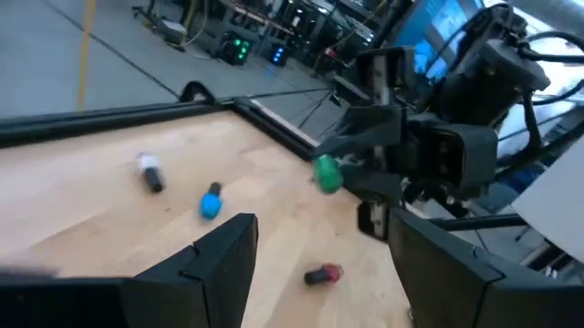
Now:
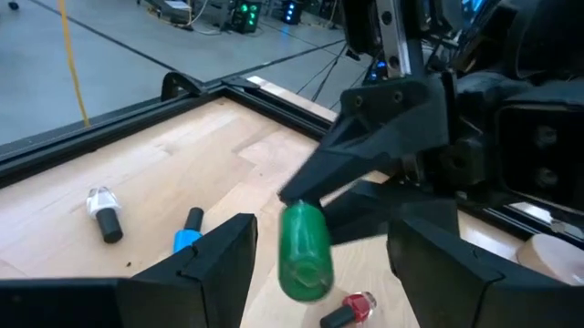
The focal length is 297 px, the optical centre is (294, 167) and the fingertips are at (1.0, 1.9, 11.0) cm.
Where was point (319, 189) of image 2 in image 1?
[334, 151]
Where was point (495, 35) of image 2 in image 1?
[436, 91]
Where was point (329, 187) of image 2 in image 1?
[339, 152]
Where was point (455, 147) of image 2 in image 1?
[403, 147]
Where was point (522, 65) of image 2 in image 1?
[446, 113]
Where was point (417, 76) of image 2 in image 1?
[390, 106]
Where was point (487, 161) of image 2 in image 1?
[418, 157]
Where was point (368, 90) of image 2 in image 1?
[365, 109]
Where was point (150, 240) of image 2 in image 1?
[181, 197]
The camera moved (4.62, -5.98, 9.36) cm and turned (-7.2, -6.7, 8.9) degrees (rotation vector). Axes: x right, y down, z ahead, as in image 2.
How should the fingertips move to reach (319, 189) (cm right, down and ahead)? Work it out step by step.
Same point in image 1: (334, 151)
Lens distortion: small
Corrected for the turn = (334, 151) rotated by (7.2, 6.7, -8.9) degrees = (365, 103)
Shift in y = 103 - 189 = -86 px
Pixels from centre = 103 - 167 = -64 px
Depth = (focal length · move down - pixels from centre · move ahead) / shift = (297 · (-5.98) - (-64) · 9.36) / (-86) = (-1776.06 - (-599.04)) / (-86) = -1177.02 / (-86) = 13.7 cm
Right of the camera = (x - centre x) · depth / focal length = (319 - 294) · 13.7 / 297 = 1.2 cm
Down from the camera = (y - centre y) · depth / focal length = (189 - 167) · 13.7 / 297 = 1.0 cm
From the fingertips = (right, down, depth) - fingertips = (1.2, 1.0, 13.7) - (1.0, 1.9, 11.0) = (0.2, -0.9, 2.7) cm
Between the fingers? no
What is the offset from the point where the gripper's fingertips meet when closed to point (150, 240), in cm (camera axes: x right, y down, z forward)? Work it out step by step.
Same point in image 1: (181, 197)
Lens distortion: small
Corrected for the turn = (181, 197) rotated by (7.2, 6.7, -8.9) degrees = (223, 173)
Shift in x = 223 - 150 = 73 px
Pixels from centre = 223 - 294 = -71 px
Depth = (focal length · move right - pixels from centre · move ahead) / shift = (297 · 4.62 - (-71) · 9.36) / 73 = (1372.14 - (-664.56)) / 73 = 2036.7 / 73 = 27.9 cm
Right of the camera ≈ -13.7 cm
Down from the camera ≈ 6.9 cm
From the fingertips = (right, down, depth) - fingertips = (-13.7, 6.9, 27.9) - (1.0, 1.9, 11.0) = (-14.7, 5.0, 16.9) cm
Between the fingers? no
